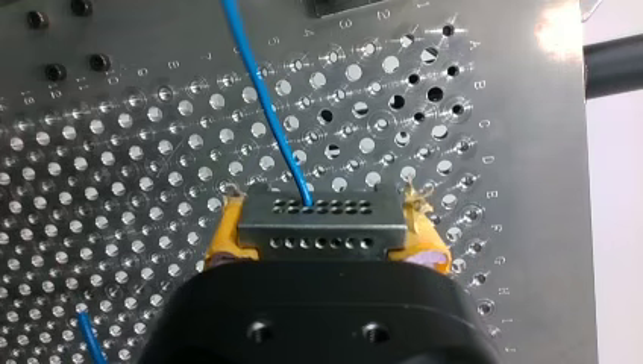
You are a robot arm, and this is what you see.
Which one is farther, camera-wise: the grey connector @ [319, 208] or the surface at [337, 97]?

The surface at [337, 97].

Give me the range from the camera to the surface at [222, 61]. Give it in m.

~0.255 m.

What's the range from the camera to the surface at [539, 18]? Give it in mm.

~224 mm.

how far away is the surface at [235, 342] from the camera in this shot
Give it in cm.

~7.1 cm.

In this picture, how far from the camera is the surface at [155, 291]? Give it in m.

~0.310 m.

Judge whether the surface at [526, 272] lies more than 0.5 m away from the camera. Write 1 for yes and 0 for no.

0

